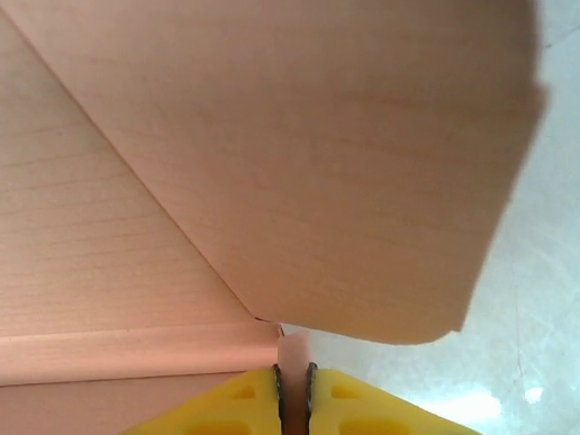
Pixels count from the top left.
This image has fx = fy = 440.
1. I'd like the distance from the camera to pixel (479, 354). Use metres. A rough figure will do. Answer in JSON.
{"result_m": 0.12}
2. What distance is pixel (325, 410) from the camera at, in metres? A rough figure will do. Answer in JSON.
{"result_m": 0.07}
3. Guess how far pixel (514, 364) is from the lens. Use metres. A rough figure will do. Answer in JSON.
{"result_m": 0.12}
4. From this vantage point, how far off is pixel (556, 228), in metres? A rough figure will do. Answer in JSON.
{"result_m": 0.11}
5. Tell me the distance from the viewpoint to pixel (546, 218). Use metres. A rough figure will do. Answer in JSON.
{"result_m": 0.11}
6. Could you check if pixel (137, 383) is closer to the camera than 0.3 meters? Answer in JSON.
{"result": true}
